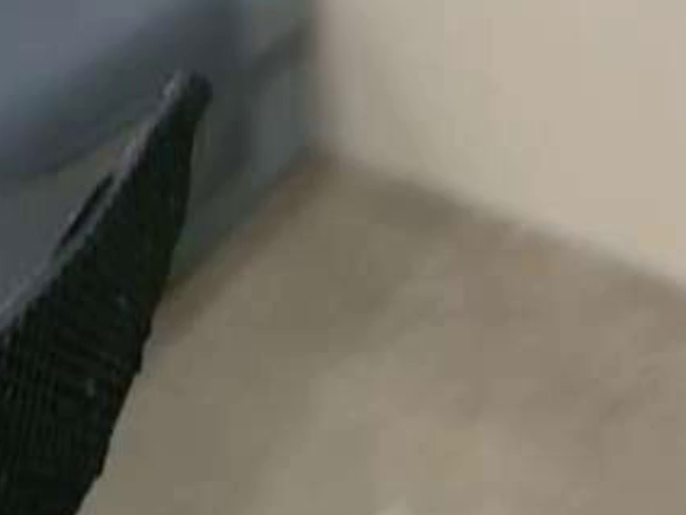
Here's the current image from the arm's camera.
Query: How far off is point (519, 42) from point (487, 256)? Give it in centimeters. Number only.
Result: 22.3
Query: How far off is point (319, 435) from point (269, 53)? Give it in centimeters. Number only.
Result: 40.6
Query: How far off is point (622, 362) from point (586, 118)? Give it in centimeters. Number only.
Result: 23.7
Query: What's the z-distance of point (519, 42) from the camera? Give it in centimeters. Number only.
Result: 98.7
